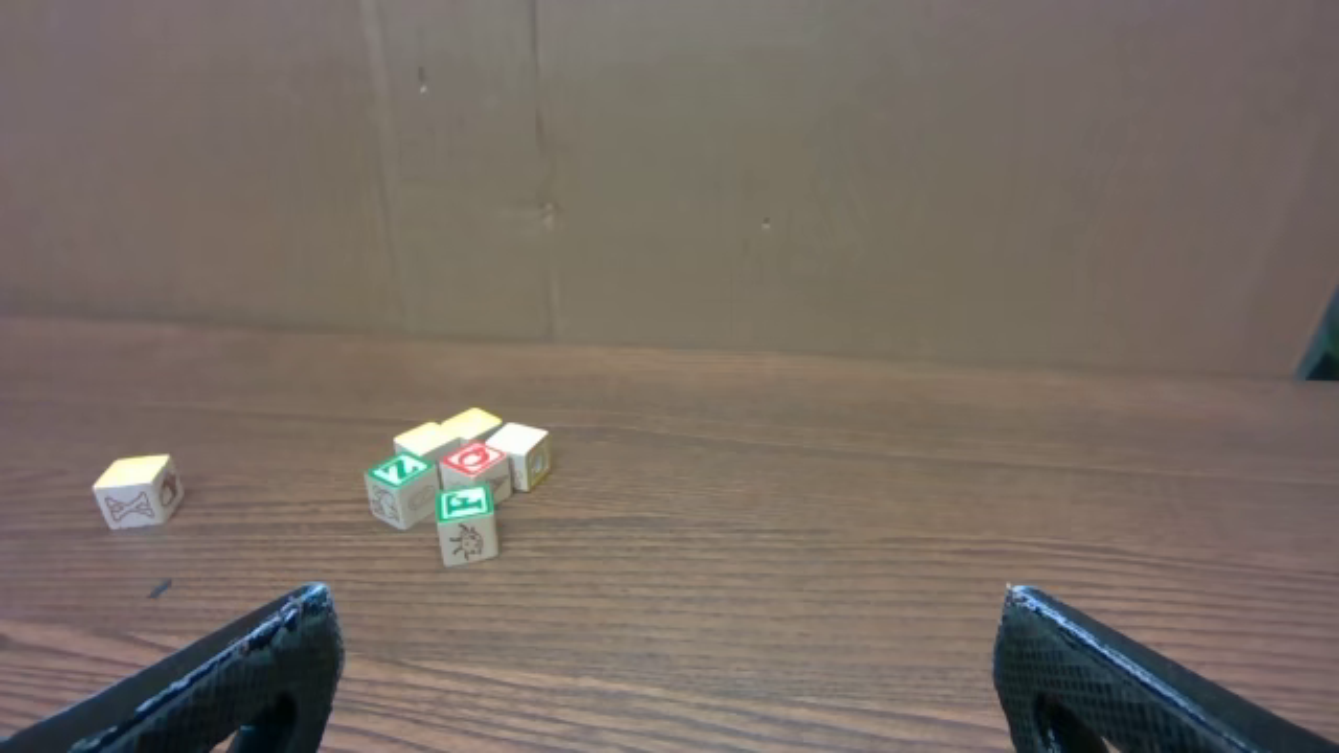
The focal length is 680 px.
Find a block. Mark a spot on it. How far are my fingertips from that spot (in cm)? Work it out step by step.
Where the fingertips would meet: pixel (662, 623), depth ≈ 9.5 cm
Block: pixel (137, 490), depth ≈ 39.0 cm
Ahead = object depth − fingertip depth = 39.0 − 9.5 = 29.5 cm
Right of the fingertips ≈ -30.5 cm
Down from the fingertips ≈ 3.3 cm
Distance = √(ahead² + right² + down²) = √(29.5² + (-30.5)² + 3.3²) = 42.6 cm
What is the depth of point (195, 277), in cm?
66.6
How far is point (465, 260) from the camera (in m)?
0.62
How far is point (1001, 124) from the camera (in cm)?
52.9
